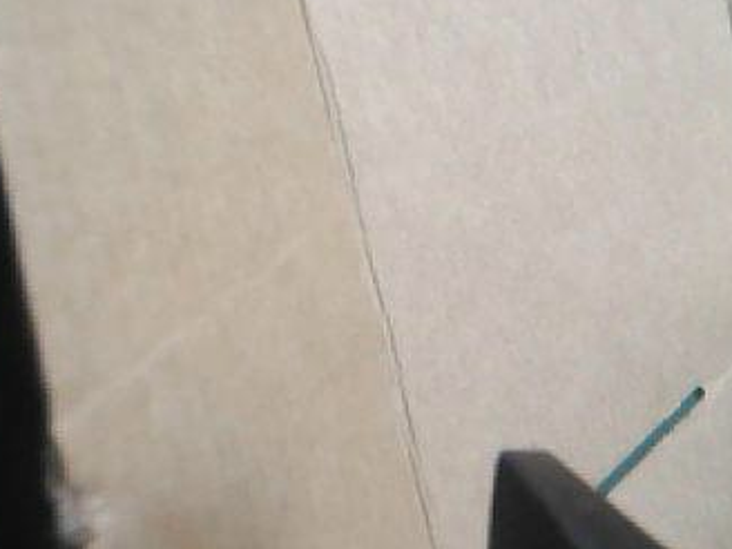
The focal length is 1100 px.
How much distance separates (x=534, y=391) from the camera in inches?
9.33

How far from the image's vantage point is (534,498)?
10.6 centimetres

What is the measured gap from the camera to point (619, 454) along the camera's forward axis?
263 millimetres

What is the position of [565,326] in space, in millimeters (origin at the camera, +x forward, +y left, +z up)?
(248, -43, -11)

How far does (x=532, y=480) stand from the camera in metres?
0.109

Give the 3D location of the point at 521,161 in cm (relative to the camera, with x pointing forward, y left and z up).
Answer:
(23.9, -3.3, 2.4)

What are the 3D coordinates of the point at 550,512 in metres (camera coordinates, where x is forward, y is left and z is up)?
(0.103, -0.016, -0.021)

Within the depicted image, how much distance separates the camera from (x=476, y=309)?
0.223 m

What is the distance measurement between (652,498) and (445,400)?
0.283ft

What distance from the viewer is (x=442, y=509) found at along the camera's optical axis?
0.209 metres

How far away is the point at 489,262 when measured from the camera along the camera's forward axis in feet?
0.746

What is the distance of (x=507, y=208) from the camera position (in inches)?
9.21

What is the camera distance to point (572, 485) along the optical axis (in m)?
0.109
